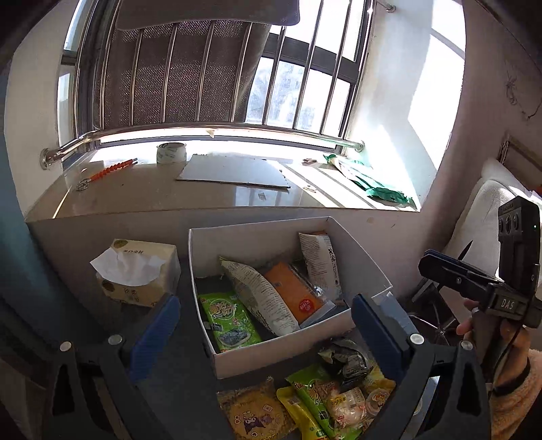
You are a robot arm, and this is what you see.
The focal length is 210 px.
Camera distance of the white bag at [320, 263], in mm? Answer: Around 376 mm.
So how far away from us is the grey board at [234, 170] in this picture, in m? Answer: Around 0.534 m.
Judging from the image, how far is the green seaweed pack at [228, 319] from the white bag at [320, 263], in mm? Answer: Around 191 mm.
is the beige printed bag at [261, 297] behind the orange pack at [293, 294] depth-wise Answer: No.
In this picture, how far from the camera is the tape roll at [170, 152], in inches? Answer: Around 20.5 in.
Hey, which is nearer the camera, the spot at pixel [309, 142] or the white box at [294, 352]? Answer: The white box at [294, 352].
